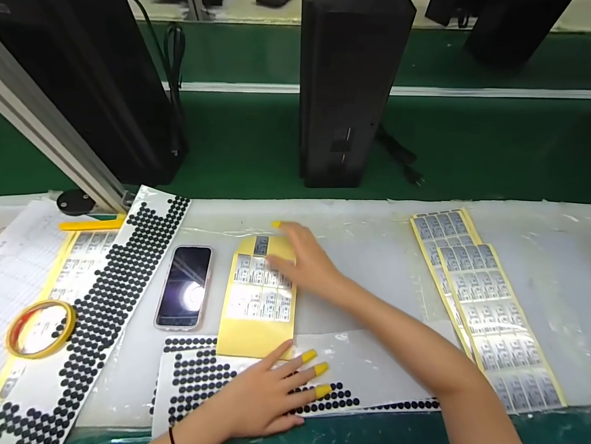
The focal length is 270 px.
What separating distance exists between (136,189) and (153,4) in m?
0.993

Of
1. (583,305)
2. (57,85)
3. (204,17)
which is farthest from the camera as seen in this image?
(204,17)

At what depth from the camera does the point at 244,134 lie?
2.170 ft

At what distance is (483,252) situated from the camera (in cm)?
52.6

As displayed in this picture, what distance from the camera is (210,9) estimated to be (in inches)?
41.50

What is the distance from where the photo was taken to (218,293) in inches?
19.15

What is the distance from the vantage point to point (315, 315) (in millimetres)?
470

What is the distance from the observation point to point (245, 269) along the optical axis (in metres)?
0.479

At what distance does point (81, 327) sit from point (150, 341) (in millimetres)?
120

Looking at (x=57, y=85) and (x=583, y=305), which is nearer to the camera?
(x=57, y=85)

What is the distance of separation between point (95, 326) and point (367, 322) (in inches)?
17.56

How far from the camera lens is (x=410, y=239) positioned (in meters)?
0.546

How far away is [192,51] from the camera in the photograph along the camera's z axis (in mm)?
1073

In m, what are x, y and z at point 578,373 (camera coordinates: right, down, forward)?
(0.462, 0.247, 0.426)

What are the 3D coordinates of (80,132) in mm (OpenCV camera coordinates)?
(-350, -146, 444)

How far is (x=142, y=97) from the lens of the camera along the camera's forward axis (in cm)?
51.1

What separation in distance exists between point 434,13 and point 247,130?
0.978 metres

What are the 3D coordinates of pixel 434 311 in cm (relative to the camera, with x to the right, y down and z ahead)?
(25.3, 16.3, 48.0)

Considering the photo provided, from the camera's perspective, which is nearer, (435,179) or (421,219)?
(421,219)

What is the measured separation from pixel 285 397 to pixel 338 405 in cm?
8.5

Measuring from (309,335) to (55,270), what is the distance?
18.80 inches

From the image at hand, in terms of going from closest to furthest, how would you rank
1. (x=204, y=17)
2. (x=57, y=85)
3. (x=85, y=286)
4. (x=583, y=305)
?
(x=57, y=85)
(x=85, y=286)
(x=583, y=305)
(x=204, y=17)

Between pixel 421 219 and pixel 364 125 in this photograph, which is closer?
pixel 364 125
